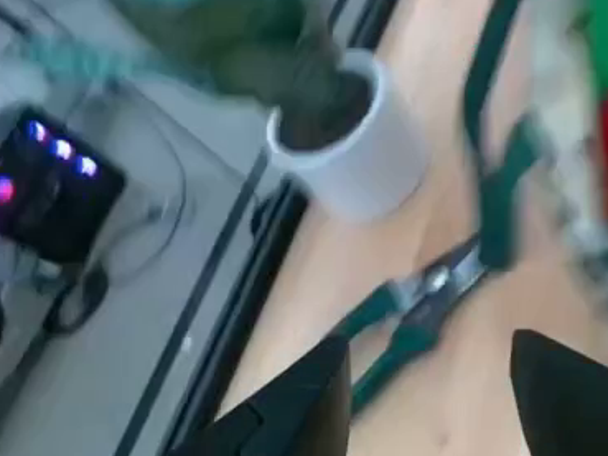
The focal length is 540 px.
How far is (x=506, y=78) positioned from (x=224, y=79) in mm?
215

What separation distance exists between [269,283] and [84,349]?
188.9 cm

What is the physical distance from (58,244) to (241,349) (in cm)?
218.7

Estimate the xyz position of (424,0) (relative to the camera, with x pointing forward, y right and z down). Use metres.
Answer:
(0.484, 0.110, -0.206)

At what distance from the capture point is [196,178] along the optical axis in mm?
2241

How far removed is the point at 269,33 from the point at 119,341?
1887 mm

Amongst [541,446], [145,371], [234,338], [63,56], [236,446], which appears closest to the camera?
[236,446]

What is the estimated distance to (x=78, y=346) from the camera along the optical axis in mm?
2108

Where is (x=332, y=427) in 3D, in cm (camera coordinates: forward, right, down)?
(8.2, 0.4, 3.1)

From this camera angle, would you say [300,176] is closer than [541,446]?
No

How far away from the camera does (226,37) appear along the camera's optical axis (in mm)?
260

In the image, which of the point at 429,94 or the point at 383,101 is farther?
the point at 429,94

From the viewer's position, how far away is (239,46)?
0.263m

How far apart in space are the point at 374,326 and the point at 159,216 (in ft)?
6.617

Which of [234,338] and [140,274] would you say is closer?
[234,338]

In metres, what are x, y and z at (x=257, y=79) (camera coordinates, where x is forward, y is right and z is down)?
(0.282, -0.022, -0.075)

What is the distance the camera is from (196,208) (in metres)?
2.126

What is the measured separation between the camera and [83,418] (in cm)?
188.2

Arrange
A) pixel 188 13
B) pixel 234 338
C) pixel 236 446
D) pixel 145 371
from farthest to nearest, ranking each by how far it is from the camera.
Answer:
pixel 145 371 → pixel 234 338 → pixel 188 13 → pixel 236 446

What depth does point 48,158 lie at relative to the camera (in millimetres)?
2324

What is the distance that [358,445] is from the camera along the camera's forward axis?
300mm

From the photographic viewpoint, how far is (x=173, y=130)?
8.360 ft

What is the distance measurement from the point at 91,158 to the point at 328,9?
2.341 meters
